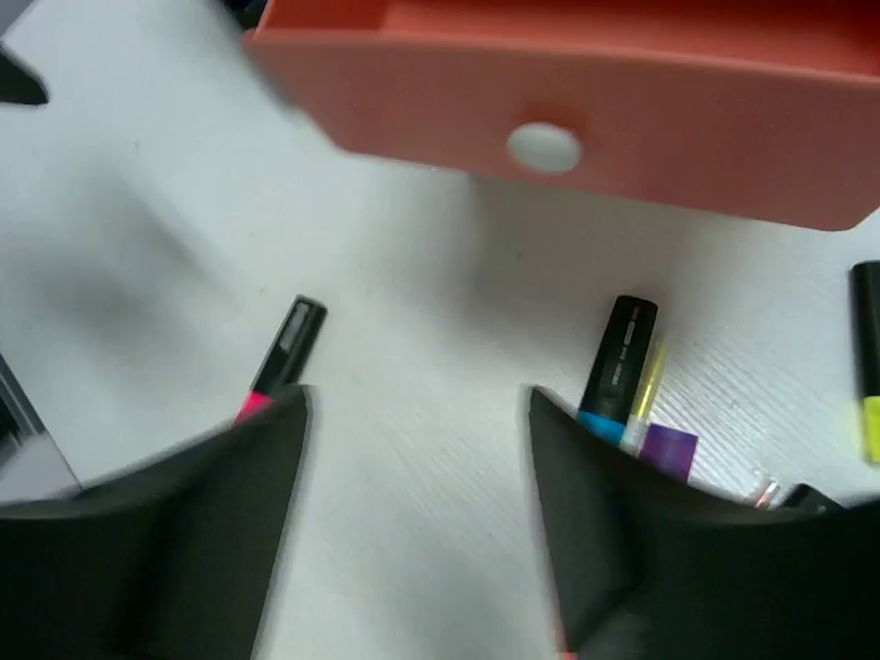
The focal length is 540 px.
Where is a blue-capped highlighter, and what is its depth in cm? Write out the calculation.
Position in the image: (609, 395)
Endpoints: (596, 361), (639, 375)
Span in pixels = √((639 - 596)² + (375 - 361)²) = 45 px
Actual span ≈ 2.5 cm
Depth = focal length · actual span / span in pixels = 540 · 2.5 / 45 = 30.0 cm
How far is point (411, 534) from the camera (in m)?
0.329
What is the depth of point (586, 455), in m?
0.094
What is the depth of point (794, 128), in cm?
12.6
